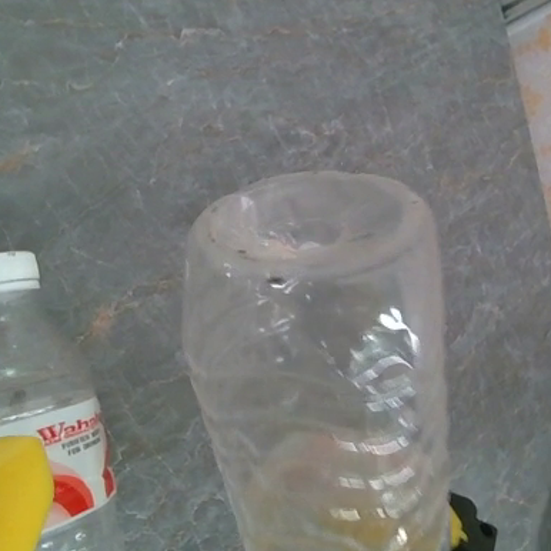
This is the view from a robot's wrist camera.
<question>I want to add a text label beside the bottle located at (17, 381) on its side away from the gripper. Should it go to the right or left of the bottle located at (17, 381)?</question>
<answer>Left.</answer>
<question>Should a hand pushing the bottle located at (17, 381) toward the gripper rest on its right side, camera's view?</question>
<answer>No.</answer>
